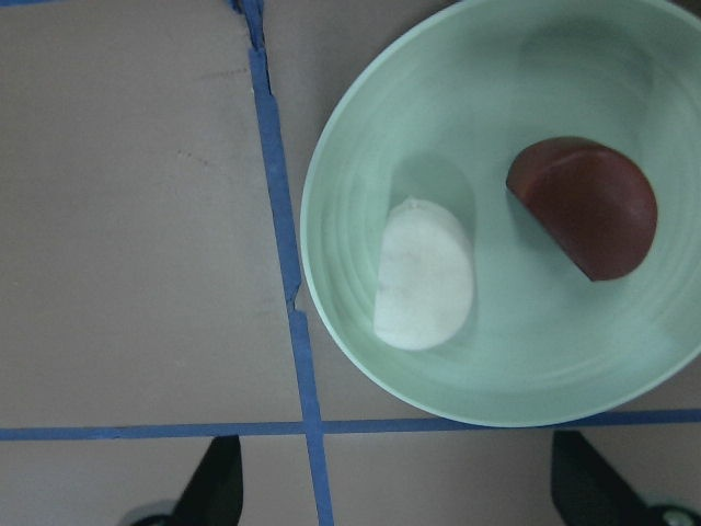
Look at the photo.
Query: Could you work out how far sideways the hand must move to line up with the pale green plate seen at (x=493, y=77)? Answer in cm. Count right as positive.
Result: +4.5
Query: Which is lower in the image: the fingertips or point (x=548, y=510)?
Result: Point (x=548, y=510)
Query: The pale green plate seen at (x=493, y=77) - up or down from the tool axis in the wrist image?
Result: up
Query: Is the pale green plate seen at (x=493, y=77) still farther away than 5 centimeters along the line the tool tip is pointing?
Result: Yep
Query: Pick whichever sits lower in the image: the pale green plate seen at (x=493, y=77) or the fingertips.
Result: The fingertips
